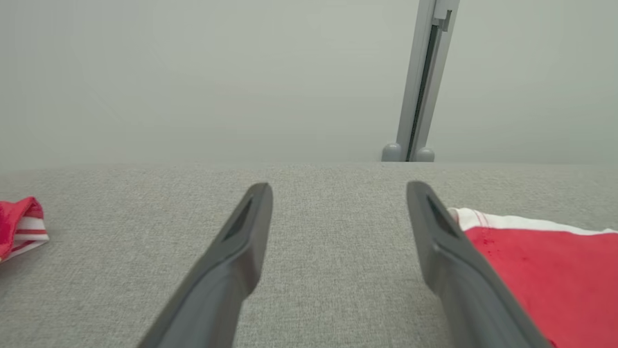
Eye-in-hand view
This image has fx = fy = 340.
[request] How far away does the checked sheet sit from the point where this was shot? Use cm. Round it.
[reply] I can't tell, because I don't see any checked sheet.
